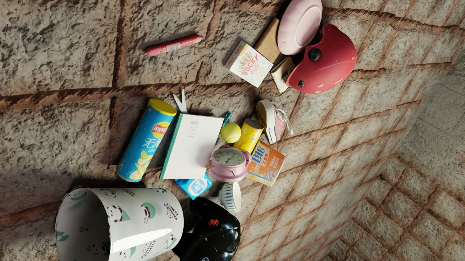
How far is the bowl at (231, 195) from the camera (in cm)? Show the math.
Edges: (231, 182), (231, 213)
True size ≈ 11.4 cm
Apparent size = 213 - 182 = 31 px
Focal length ≈ 330 px
Depth = focal length · true size / apparent size = 330 · 11.4 / 31 = 121.4 cm
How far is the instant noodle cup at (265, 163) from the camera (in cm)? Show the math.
Edges: (271, 147), (257, 182)
True size ≈ 13.3 cm
Apparent size = √((271 - 257)² + (182 - 147)²) = 38 px
Depth = focal length · true size / apparent size = 330 · 13.3 / 38 = 115.5 cm
